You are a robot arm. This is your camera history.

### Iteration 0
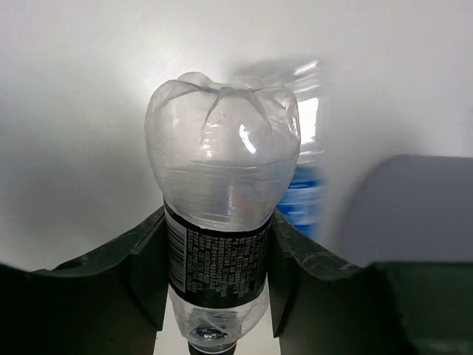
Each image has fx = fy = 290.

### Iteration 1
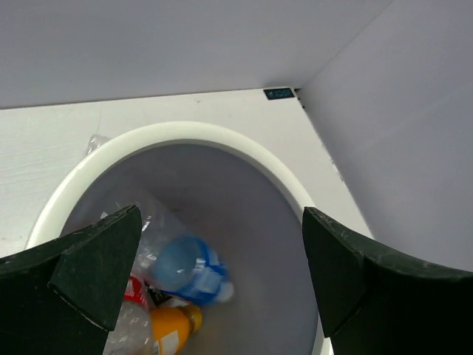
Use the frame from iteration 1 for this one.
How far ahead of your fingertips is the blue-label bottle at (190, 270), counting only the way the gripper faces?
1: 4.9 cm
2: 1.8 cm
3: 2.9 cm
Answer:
1
